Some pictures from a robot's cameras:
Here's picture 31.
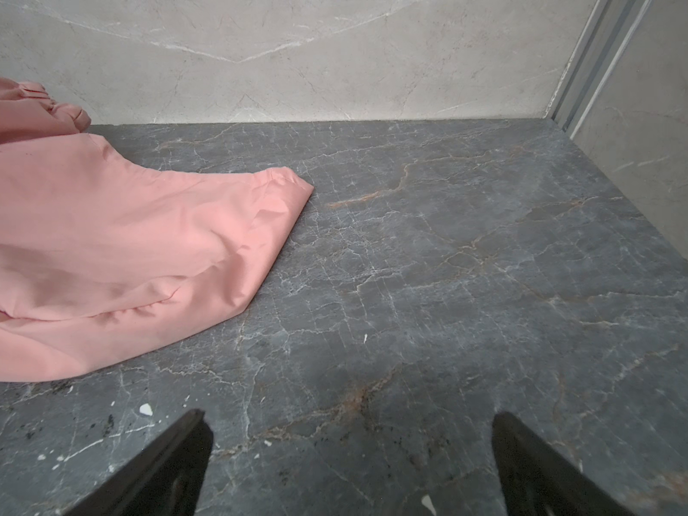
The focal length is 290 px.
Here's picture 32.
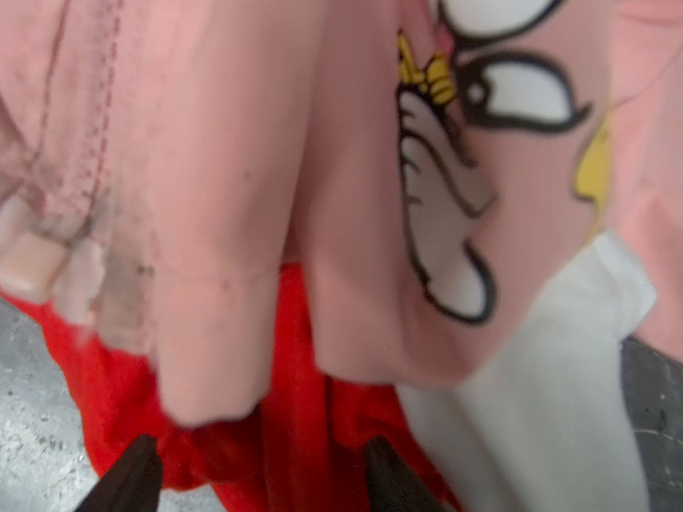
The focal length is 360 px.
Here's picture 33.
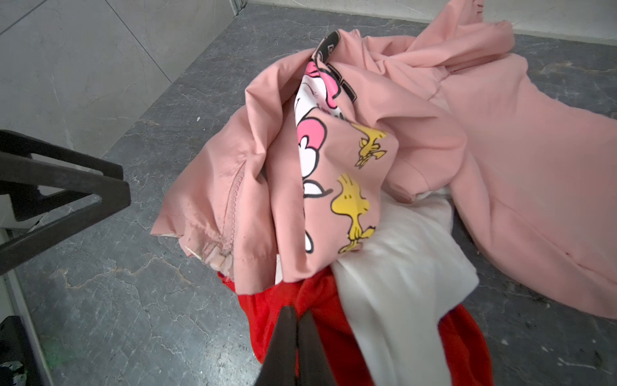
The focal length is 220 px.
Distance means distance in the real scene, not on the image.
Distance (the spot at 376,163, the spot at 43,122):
61.5cm.
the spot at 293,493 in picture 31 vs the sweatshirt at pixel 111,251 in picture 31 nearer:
The spot at 293,493 in picture 31.
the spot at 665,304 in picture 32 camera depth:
19.9cm.
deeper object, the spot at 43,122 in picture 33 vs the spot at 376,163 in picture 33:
The spot at 43,122 in picture 33.
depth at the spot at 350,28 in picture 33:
40.3cm.
